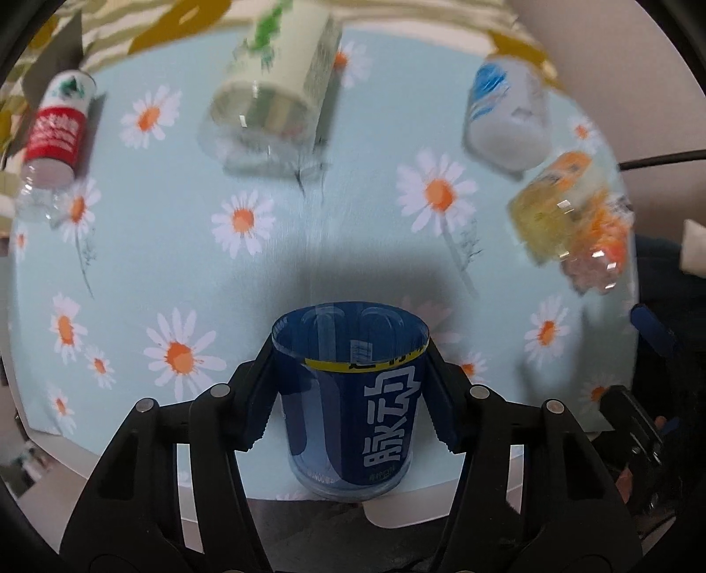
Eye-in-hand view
Input: camera to the blue cup at pixel 353,410 longer than camera to the table at pixel 309,247? Answer in JSON.
Output: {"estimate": false}
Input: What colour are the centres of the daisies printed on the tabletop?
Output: Orange
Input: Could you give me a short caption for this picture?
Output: Gripper holding a cup over a floral tabletop
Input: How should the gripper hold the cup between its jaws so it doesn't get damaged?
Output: Gently, without squeezing too hard
